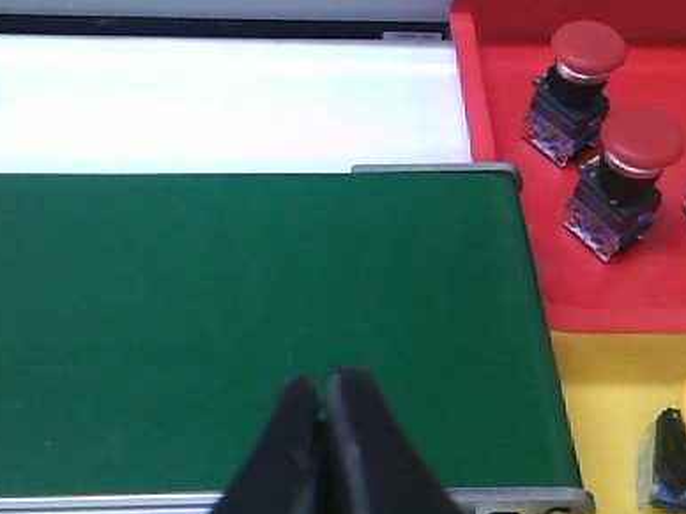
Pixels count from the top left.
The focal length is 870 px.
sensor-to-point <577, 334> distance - 39.8 centimetres.
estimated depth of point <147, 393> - 33.1 centimetres.
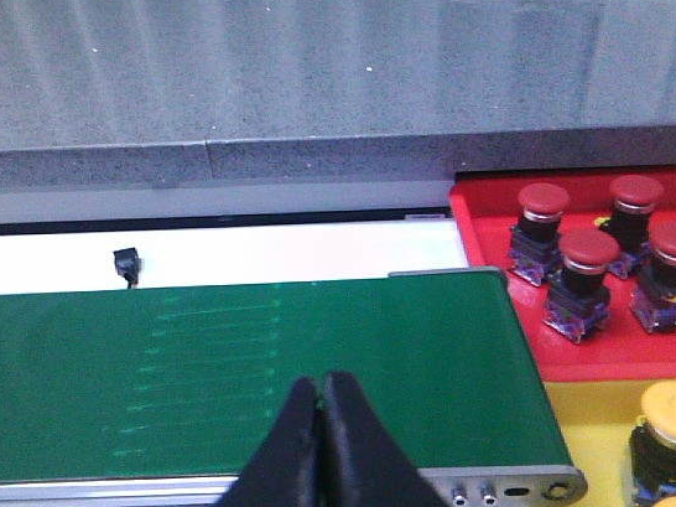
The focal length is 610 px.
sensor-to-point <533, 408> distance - 32.2 centimetres.
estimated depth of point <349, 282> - 41.2 centimetres.
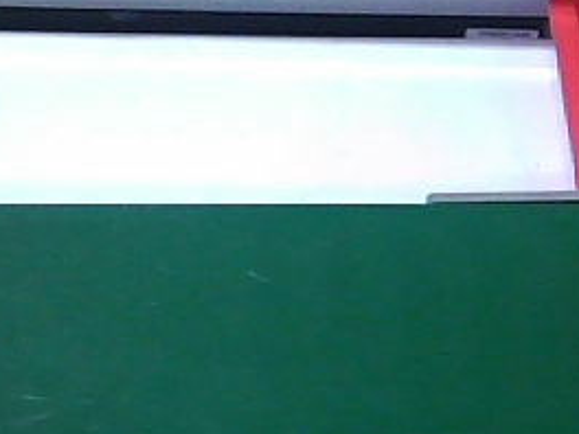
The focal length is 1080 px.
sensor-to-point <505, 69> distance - 54.4 centimetres.
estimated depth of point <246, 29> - 57.1 centimetres.
